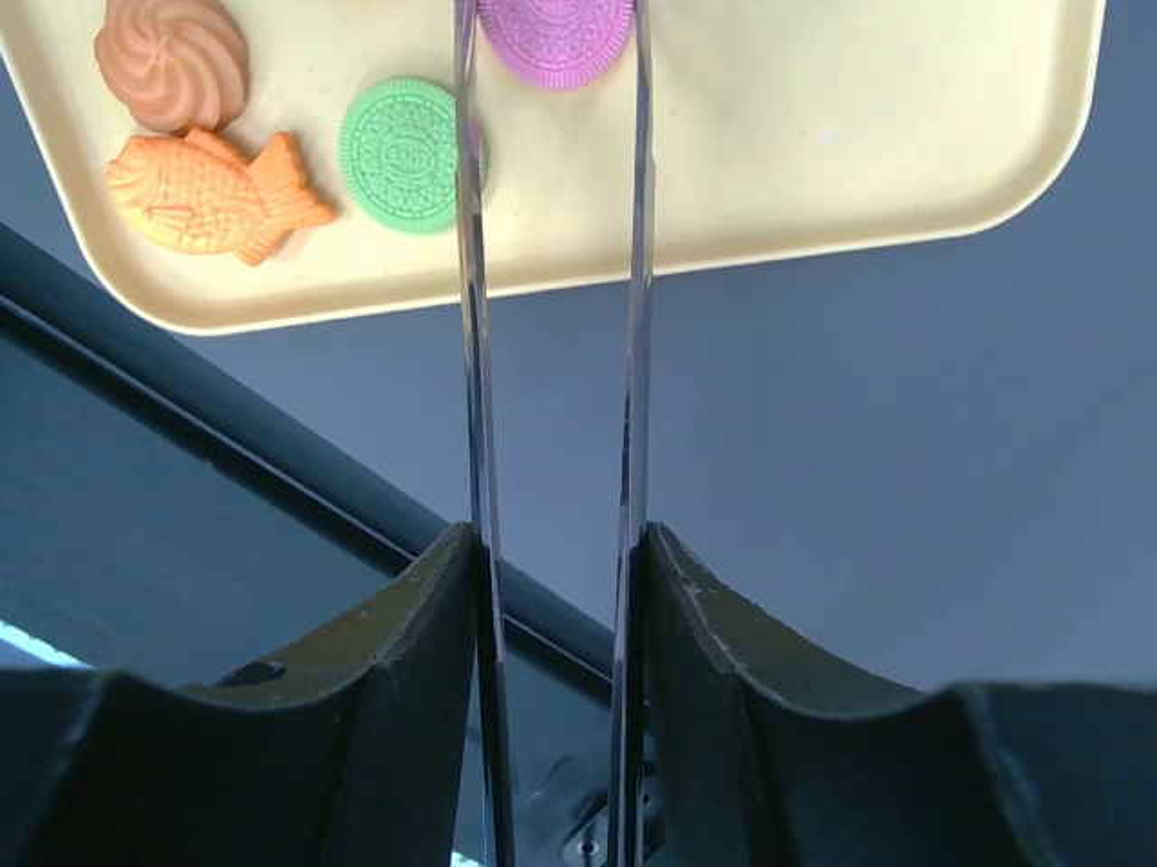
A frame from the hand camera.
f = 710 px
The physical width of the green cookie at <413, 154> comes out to 36 mm.
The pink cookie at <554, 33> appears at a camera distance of 199 mm.
